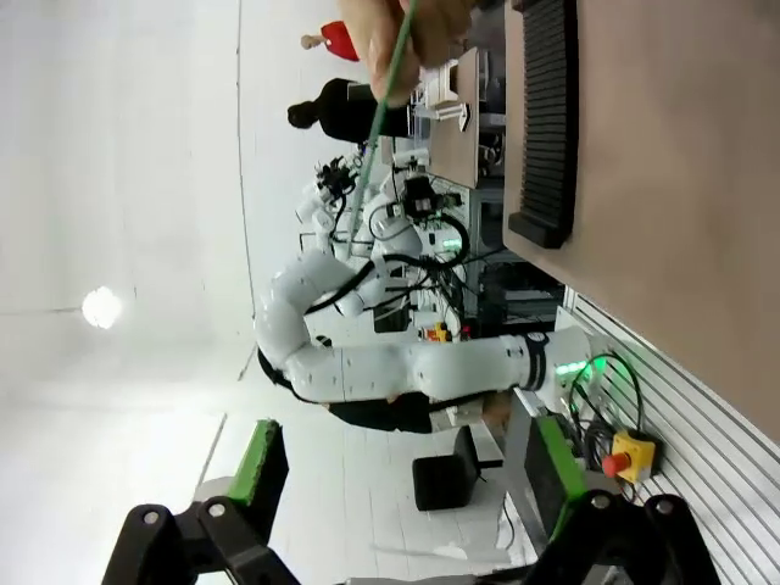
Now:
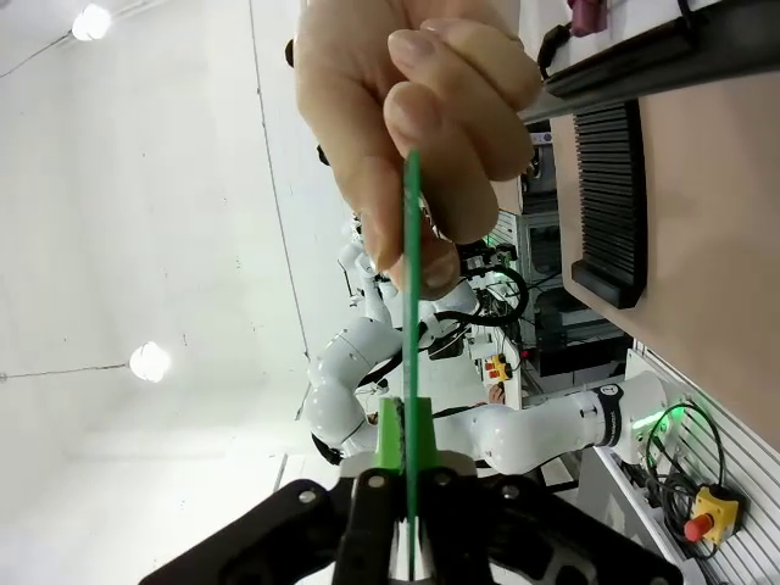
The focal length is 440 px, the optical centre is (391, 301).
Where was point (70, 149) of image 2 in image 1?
[46, 92]
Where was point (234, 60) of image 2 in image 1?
[218, 20]
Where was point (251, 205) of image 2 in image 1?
[216, 164]
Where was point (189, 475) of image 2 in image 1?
[131, 428]
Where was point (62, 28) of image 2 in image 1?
out of view
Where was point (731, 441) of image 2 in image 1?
[649, 388]
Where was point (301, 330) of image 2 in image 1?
[252, 293]
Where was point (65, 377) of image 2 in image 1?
[16, 321]
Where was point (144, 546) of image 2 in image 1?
[83, 495]
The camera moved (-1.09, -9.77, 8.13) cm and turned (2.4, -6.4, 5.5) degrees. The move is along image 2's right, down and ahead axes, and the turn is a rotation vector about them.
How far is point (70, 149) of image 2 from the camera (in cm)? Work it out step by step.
Match in image 1: (46, 92)
Lens distortion: too large to triangulate
Depth ≈ 394.9 cm
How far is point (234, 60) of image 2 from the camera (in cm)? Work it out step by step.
Match in image 1: (218, 20)
Lens distortion: too large to triangulate
Depth ≈ 390.6 cm
